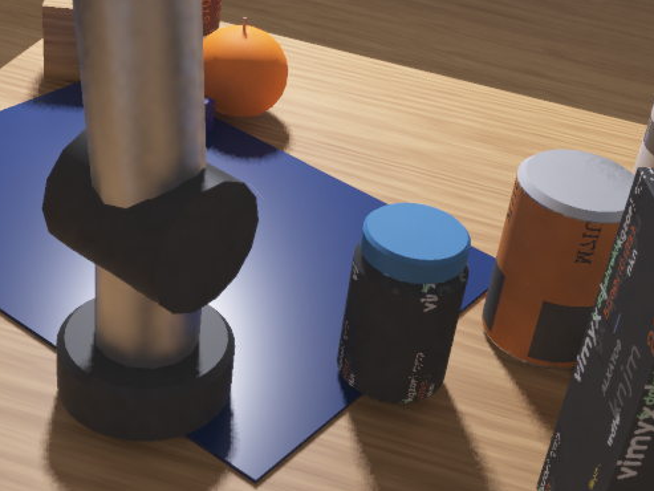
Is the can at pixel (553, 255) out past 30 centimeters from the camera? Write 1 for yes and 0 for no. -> 1
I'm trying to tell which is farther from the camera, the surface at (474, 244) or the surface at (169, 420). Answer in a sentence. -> Of the surface at (474, 244) and the surface at (169, 420), the more remote from the camera is the surface at (474, 244).
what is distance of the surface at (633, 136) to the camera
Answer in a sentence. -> Looking through the camera, the surface at (633, 136) is about 90.9 centimeters away.
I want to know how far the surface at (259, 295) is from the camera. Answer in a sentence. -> The camera sees the surface at (259, 295) at a depth of 66.6 centimeters.
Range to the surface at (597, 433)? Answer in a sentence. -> From the lens, the surface at (597, 433) is about 48.3 centimeters away.
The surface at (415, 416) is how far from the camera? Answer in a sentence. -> Measured from the camera, the surface at (415, 416) is 59.9 centimeters away.
